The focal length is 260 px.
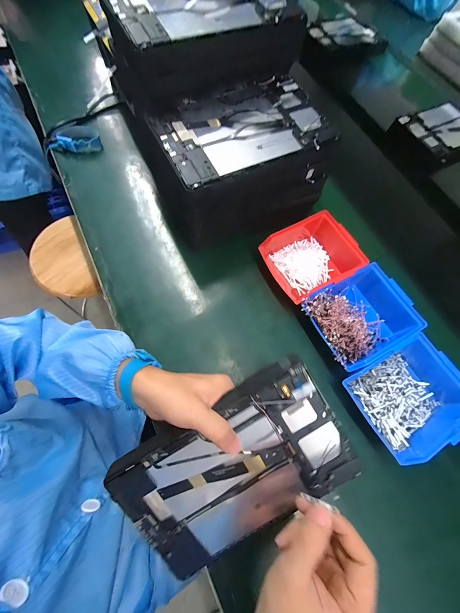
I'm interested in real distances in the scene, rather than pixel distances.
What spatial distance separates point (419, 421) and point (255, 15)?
0.59 meters

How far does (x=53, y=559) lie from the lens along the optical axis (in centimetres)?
22.9

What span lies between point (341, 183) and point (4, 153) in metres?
1.01

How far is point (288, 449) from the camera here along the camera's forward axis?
0.27m

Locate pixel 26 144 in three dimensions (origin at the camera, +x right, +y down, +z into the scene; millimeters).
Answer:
(-566, -452, 713)

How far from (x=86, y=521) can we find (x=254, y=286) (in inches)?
14.75

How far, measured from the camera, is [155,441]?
10.95 inches

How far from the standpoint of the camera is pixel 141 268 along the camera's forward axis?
1.466ft

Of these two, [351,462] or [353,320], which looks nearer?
[351,462]

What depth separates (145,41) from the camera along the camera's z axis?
0.30 meters

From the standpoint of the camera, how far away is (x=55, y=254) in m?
0.76

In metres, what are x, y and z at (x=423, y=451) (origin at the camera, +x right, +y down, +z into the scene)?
(0.242, 0.181, 0.320)

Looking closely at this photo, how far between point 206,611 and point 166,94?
4.535 ft

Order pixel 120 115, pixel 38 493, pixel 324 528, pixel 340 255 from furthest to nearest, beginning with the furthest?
pixel 120 115, pixel 340 255, pixel 38 493, pixel 324 528

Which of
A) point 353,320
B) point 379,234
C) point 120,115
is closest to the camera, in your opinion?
point 353,320

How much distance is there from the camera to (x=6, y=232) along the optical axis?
114.6cm

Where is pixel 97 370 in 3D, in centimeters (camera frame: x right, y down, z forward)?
(-15.0, 7.3, 29.2)

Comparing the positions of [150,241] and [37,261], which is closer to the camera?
[150,241]

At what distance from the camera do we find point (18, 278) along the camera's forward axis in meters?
1.26

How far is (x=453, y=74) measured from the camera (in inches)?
28.48

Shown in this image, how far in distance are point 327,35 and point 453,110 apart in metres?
0.40

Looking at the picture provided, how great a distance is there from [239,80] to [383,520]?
0.65 meters

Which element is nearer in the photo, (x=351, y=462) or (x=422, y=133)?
(x=351, y=462)
